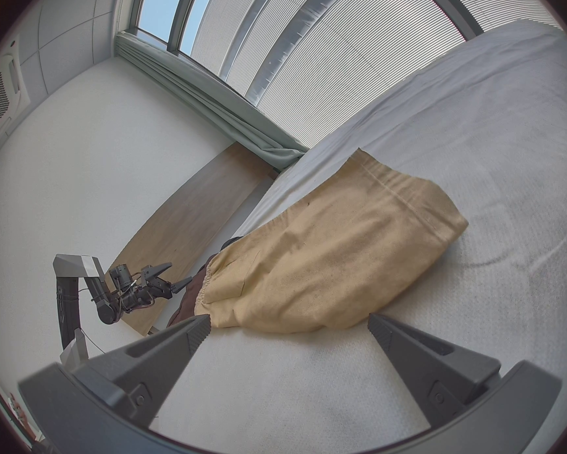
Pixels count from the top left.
Prompt: I'd like the distance from the camera to the spot at pixel x=292, y=380. Reply in plain English.
Response: The distance from the camera to the spot at pixel x=292, y=380 comes out to 10.3cm.

Prompt: Report the depth value at the spot at pixel x=275, y=382. Reply in plain English.
Response: Seen from the camera, the spot at pixel x=275, y=382 lies at a depth of 11.2cm.

Prompt: So how much further back is the spot at pixel x=164, y=198 than the spot at pixel x=430, y=277, then? Reply in plain English.
Response: The difference in camera distance, the spot at pixel x=164, y=198 minus the spot at pixel x=430, y=277, is 88.1cm.

Prompt: Say the depth of the spot at pixel x=383, y=126. Reply in plain English.
Response: The depth of the spot at pixel x=383, y=126 is 31.0cm.

Prompt: Of the spot at pixel x=339, y=307 and the spot at pixel x=288, y=191, which sits deeper in the scene? Reply in plain English.
Response: Comparing how far the spot at pixel x=339, y=307 and the spot at pixel x=288, y=191 are from the camera, the farther is the spot at pixel x=288, y=191.

